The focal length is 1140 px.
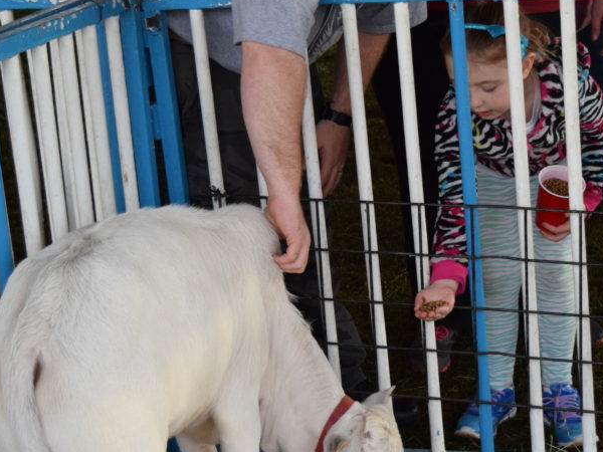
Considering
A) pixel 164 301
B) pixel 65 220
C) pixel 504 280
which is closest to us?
pixel 164 301

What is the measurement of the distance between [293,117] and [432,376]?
99 cm

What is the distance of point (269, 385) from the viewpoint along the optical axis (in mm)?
3129

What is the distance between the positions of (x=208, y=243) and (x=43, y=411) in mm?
636

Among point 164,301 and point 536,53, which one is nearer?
point 164,301

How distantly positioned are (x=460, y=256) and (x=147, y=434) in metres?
1.19

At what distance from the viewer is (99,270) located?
98.4 inches

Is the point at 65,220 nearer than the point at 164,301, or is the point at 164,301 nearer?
the point at 164,301

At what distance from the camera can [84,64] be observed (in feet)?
10.3

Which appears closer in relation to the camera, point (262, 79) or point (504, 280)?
point (262, 79)

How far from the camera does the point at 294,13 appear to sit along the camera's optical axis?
9.38ft

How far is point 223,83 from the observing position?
11.1 feet

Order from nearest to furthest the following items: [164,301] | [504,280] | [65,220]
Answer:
1. [164,301]
2. [65,220]
3. [504,280]

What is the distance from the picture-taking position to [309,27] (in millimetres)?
2913

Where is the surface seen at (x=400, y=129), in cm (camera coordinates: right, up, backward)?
(37, 36, -427)

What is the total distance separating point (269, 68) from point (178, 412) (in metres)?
0.86

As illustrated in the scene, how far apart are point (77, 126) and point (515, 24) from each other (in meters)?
1.20

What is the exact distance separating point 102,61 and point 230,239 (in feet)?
2.35

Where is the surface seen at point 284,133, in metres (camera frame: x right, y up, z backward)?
(-0.04, 0.23, -2.89)

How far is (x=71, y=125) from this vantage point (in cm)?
308

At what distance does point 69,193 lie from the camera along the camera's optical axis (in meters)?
3.20

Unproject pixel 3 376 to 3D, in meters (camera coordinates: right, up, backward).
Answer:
(-0.61, -0.31, -2.42)

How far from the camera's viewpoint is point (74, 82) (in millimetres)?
3084
